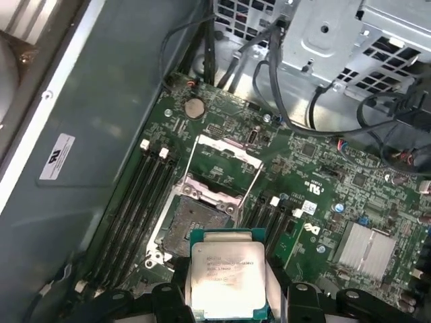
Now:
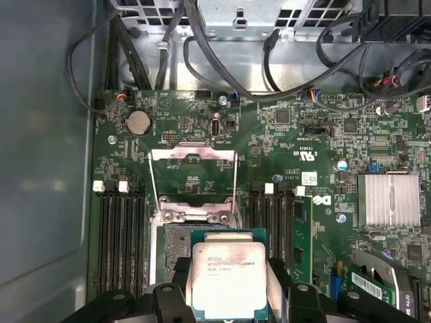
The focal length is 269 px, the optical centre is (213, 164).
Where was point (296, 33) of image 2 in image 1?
[347, 88]
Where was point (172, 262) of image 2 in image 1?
[175, 226]
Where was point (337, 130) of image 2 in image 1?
[347, 178]
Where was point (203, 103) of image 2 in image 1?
[250, 113]
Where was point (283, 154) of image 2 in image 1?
[296, 179]
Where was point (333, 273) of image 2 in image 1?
hidden
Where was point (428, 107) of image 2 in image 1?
[428, 191]
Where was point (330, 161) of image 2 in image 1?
[331, 200]
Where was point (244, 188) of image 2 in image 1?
[255, 193]
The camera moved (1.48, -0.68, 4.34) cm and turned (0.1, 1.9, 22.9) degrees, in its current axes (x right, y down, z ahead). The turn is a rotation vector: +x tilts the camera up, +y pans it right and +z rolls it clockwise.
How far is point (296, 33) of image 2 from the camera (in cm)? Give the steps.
Match in image 1: (347, 88)
Lens distortion: small
Corrected for the turn = (347, 88) rotated by (-0.1, -1.9, -22.9) degrees = (297, 46)
Parallax in y = 46 - 33 = 13 px
Pixels from centre = 46 - 164 = -118 px
Depth = (focal length × move down - pixels from centre × move ahead) / parallax = (269 × (-0.68) - (-118) × 4.34) / 13 = (-182.92 - (-512.12)) / 13 = 329.2 / 13 = 25.3 cm
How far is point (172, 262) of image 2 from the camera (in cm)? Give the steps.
Match in image 1: (175, 226)
Lens distortion: small
Corrected for the turn = (175, 226) rotated by (-0.1, -1.9, -22.9) degrees = (193, 238)
Parallax in y = 238 - 262 = -24 px
Pixels from centre = 238 - 164 = 74 px
Depth = (focal length × move down - pixels from centre × move ahead) / parallax = (269 × (-0.68) - 74 × 4.34) / (-24) = (-182.92 - 321.16) / (-24) = -504.08 / (-24) = 21.0 cm
